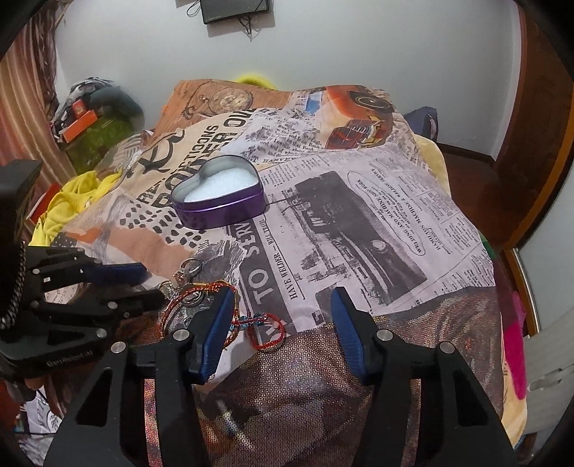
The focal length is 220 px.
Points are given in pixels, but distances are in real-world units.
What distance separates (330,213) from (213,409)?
0.620 feet

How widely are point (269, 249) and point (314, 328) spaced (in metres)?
0.077

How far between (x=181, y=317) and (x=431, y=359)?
0.161m

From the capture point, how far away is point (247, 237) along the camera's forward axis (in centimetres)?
19.8

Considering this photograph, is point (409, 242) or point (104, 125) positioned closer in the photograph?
point (409, 242)

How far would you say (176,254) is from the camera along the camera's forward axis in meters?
0.198

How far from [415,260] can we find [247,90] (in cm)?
65.8

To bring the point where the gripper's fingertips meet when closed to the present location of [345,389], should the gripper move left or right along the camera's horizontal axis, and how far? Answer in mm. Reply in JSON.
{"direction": "right", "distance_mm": 38}

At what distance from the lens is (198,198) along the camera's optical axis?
220 mm

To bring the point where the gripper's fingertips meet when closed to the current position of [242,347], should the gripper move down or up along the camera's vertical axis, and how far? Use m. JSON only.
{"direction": "down", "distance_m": 0.035}

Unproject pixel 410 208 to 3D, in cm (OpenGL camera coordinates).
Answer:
(13.8, 3.1, -20.5)

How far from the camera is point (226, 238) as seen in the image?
0.203m

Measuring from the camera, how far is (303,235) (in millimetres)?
192

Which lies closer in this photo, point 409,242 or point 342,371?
point 342,371

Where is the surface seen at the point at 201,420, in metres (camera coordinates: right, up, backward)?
(-0.046, -0.107, -0.090)

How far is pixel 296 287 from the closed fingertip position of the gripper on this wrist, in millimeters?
29

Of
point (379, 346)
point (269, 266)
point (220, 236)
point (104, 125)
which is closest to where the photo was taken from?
point (379, 346)

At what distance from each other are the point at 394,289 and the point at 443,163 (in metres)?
0.418

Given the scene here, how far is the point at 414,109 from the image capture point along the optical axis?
44.85 inches

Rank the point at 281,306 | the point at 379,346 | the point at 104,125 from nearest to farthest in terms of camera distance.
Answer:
the point at 379,346
the point at 281,306
the point at 104,125

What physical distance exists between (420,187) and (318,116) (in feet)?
1.190

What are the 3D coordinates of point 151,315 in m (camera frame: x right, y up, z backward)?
(-0.104, -0.063, -0.150)

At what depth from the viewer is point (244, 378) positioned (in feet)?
0.372

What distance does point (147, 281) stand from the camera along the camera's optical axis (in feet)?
0.560

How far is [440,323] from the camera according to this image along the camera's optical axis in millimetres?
119

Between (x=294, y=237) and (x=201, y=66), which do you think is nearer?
(x=294, y=237)

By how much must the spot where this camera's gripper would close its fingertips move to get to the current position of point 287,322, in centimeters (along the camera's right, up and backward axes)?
(0.4, -1.9, -1.0)
